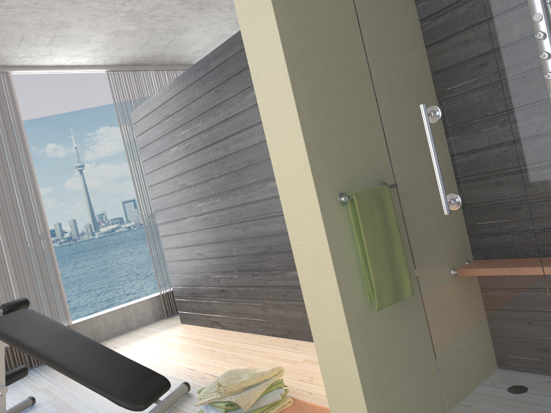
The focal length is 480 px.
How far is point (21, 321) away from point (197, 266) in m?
1.60

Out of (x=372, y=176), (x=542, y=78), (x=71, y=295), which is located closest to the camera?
(x=542, y=78)

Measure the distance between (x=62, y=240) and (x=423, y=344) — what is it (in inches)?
1333

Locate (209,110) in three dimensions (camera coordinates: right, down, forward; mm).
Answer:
(-506, -732, 3635)

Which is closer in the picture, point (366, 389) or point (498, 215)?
point (498, 215)

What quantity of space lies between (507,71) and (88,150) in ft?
113

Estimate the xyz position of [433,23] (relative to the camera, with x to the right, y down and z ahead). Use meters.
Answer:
(0.41, -0.47, 1.23)

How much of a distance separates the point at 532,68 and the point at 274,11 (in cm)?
88

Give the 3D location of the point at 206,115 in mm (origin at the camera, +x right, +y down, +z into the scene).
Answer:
(-527, -696, 3663)

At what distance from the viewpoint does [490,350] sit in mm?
1287

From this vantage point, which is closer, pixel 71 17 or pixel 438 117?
pixel 438 117

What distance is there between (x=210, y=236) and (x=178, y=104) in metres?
1.13

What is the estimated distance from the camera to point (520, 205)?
3.78 ft

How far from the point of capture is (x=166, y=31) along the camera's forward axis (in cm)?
450

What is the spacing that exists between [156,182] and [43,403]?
2.08 metres

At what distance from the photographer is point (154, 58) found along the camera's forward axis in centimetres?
517

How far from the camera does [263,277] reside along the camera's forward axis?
3501mm

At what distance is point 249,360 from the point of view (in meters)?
3.15

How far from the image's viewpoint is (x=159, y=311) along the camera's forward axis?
5167 mm

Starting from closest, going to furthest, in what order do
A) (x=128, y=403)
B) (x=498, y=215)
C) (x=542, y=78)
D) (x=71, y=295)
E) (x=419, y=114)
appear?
(x=542, y=78), (x=498, y=215), (x=419, y=114), (x=128, y=403), (x=71, y=295)

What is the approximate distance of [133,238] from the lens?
32913 mm

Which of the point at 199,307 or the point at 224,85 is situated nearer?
the point at 224,85

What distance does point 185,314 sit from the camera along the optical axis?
461 centimetres
